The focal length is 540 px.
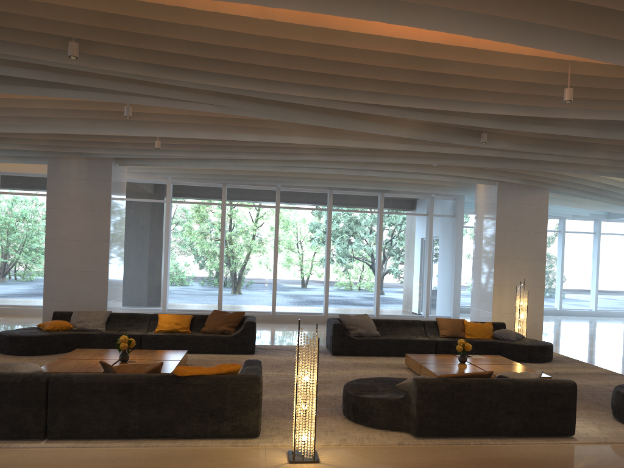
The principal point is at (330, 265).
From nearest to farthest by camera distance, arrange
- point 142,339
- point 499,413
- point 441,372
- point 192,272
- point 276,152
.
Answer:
point 499,413 < point 441,372 < point 142,339 < point 276,152 < point 192,272

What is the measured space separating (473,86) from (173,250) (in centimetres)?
980

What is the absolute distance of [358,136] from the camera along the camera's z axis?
8.50m

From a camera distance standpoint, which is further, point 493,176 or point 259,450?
point 493,176

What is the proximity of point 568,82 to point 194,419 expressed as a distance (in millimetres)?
5140

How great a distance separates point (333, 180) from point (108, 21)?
8.68m

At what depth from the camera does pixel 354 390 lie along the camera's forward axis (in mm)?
5787

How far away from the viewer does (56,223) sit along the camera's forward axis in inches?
432

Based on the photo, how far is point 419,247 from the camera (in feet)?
48.4

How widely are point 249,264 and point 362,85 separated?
8.77 metres

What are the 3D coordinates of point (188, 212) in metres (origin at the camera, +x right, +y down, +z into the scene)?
(-3.66, -1.34, 13.91)

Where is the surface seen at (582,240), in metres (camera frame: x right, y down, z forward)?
(9.12, -0.90, 19.55)

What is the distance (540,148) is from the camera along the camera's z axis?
839 cm

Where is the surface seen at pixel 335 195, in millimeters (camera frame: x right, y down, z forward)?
(126, -1864, 14410)

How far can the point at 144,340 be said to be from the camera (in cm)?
898

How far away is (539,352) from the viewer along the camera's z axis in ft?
31.1

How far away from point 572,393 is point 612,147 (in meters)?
4.88

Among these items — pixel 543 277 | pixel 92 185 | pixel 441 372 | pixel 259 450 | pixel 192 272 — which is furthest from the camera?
pixel 192 272

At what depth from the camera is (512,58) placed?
18.9 ft

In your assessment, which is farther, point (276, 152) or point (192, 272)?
point (192, 272)

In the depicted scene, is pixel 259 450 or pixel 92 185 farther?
pixel 92 185

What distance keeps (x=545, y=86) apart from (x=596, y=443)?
387 centimetres

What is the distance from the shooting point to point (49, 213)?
10.9 m
